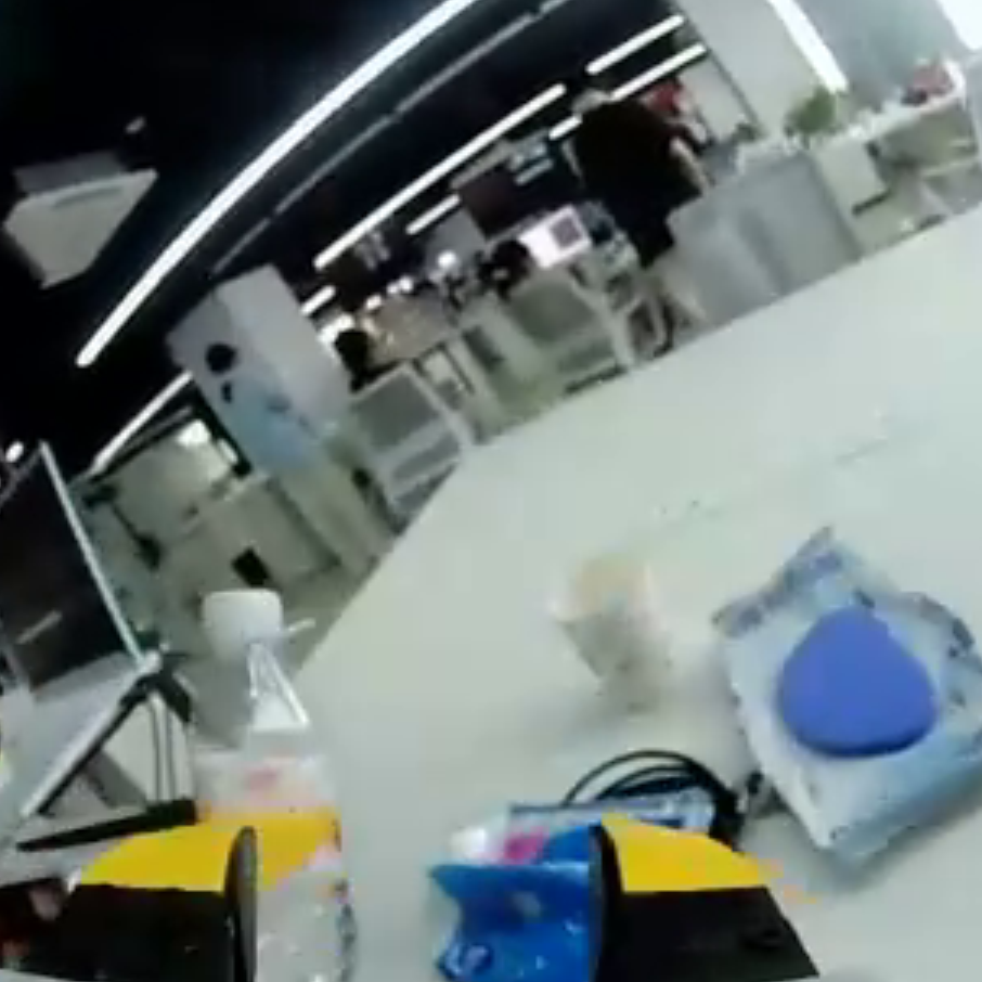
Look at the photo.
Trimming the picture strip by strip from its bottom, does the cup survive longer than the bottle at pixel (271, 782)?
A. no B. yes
B.
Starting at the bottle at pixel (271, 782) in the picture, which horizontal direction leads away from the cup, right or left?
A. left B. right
A.
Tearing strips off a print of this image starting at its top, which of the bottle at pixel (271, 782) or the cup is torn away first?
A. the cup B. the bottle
A.
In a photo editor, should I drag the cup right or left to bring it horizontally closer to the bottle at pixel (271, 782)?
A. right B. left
B.
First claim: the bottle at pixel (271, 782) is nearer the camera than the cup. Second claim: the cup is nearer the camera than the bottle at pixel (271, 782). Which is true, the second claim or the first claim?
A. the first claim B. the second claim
A.
